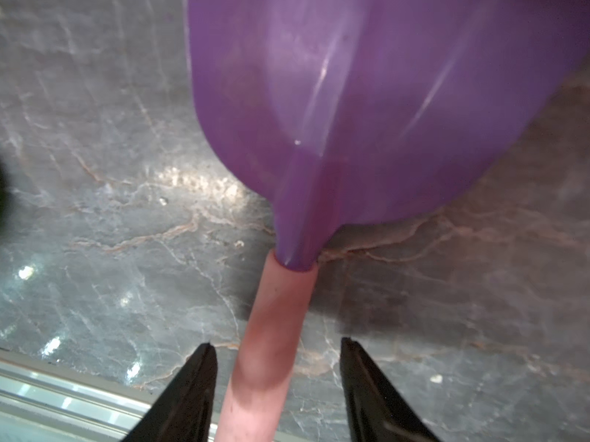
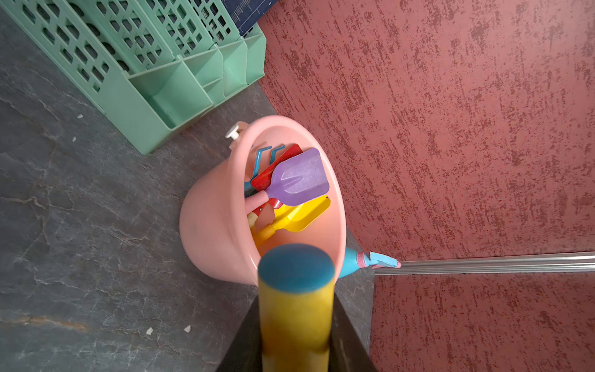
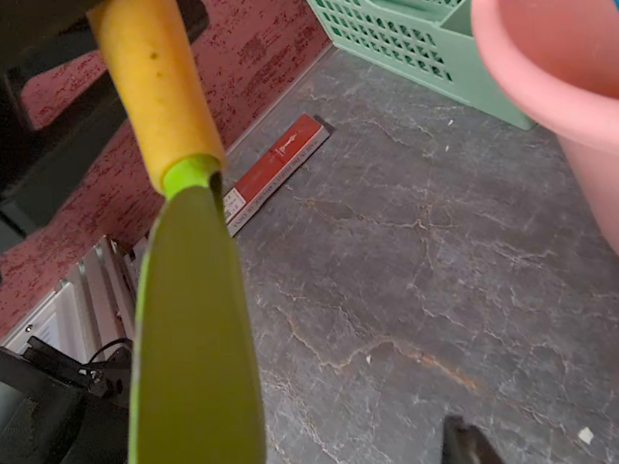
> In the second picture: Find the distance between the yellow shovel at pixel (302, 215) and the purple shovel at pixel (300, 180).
approx. 5.8 cm
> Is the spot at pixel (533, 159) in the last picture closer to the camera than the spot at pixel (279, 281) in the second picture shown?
no
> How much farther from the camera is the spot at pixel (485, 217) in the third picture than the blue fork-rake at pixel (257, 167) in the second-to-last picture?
7.2 cm
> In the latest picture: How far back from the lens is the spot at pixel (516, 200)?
approx. 37.2 cm
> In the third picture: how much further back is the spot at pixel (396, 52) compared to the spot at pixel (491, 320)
approx. 16.4 cm
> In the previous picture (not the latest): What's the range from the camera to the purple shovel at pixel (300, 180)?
approx. 32.8 cm
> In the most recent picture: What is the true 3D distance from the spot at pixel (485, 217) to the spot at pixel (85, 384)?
approx. 32.7 cm
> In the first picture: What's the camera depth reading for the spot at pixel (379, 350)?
approx. 11.0 cm
